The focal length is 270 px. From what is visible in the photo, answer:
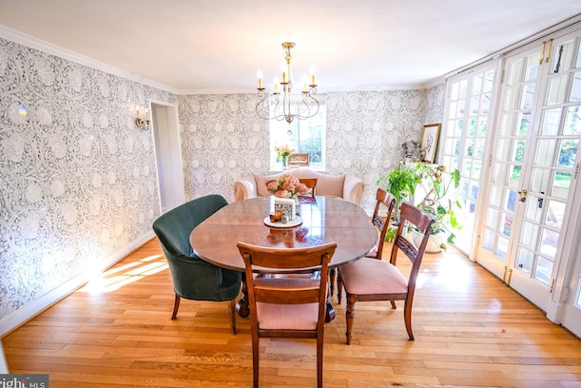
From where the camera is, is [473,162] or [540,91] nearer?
[540,91]

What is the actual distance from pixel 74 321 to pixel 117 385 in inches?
35.1

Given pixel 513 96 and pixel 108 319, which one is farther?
pixel 513 96

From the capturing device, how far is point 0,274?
78.2 inches

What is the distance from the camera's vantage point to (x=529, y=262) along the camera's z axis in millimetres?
2442

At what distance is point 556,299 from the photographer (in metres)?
2.10

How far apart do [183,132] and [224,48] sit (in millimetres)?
2772

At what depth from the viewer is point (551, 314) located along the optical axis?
2.14 metres

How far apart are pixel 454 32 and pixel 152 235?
4.28 metres

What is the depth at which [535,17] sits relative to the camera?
1938 mm

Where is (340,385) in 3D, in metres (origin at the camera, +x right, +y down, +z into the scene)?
(0.30, 1.15, 1.62)

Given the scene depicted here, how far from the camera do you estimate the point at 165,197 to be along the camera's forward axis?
515 cm

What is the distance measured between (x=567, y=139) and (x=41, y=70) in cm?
430

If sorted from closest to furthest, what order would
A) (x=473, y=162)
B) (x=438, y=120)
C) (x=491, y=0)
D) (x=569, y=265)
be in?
(x=491, y=0) < (x=569, y=265) < (x=473, y=162) < (x=438, y=120)

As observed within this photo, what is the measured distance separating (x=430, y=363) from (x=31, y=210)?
10.6ft

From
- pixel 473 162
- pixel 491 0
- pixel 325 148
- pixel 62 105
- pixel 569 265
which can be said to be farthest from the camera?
pixel 325 148

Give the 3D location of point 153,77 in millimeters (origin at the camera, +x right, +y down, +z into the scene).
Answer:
(-1885, -1604, 3659)

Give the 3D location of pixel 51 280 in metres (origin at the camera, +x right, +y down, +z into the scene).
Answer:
(-2.14, 0.77, 2.39)

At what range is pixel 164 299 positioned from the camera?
2456mm

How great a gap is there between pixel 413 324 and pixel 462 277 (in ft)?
3.56

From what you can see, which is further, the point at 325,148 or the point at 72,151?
the point at 325,148

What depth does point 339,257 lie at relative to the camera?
59.6 inches

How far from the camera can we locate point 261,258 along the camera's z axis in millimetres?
1257
